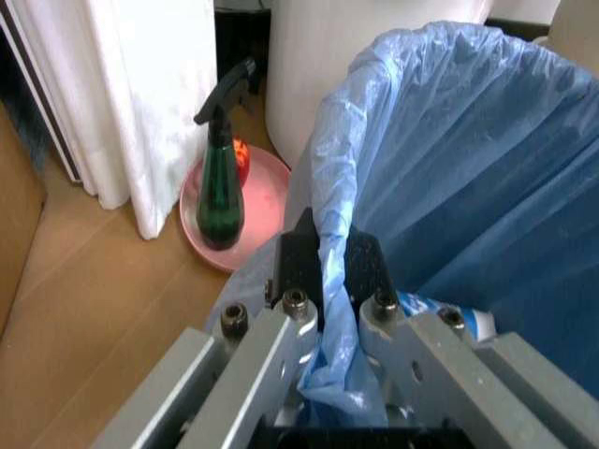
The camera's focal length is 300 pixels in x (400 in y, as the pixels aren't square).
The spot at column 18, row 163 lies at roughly 16.9 inches from the camera.
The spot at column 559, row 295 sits 8.1 inches from the camera.
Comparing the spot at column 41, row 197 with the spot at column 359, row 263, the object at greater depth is the spot at column 41, row 197.
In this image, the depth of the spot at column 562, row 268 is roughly 7.9 inches.
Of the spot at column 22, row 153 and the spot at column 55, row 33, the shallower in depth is the spot at column 55, row 33.
